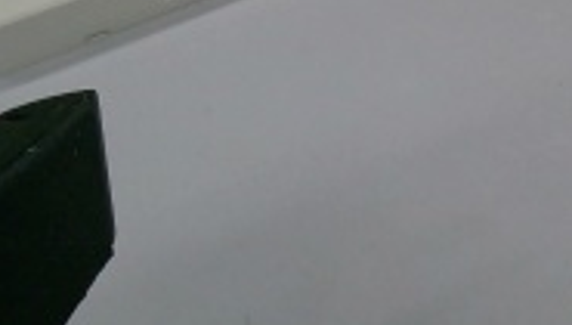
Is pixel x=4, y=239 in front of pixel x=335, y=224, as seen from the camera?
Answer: yes
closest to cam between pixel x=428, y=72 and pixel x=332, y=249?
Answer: pixel x=332, y=249
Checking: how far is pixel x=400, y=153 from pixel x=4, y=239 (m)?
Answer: 0.181 meters
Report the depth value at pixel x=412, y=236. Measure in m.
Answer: 0.227 meters
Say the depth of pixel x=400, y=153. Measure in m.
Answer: 0.243 meters
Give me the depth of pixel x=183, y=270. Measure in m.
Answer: 0.223 meters
